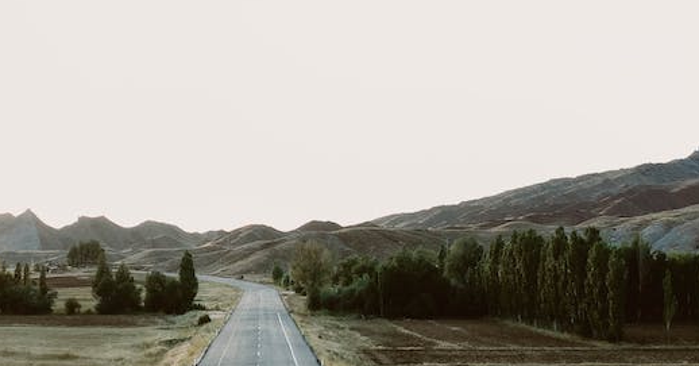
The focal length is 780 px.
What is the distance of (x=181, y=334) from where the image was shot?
75.4 meters

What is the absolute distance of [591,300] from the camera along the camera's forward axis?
256ft

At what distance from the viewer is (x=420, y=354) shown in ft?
208

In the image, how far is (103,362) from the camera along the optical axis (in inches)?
2330

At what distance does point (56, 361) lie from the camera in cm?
6014

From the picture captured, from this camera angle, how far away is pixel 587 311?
78.4 meters

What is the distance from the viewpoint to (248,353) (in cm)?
5560

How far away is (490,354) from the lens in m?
64.2

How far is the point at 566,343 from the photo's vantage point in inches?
2896
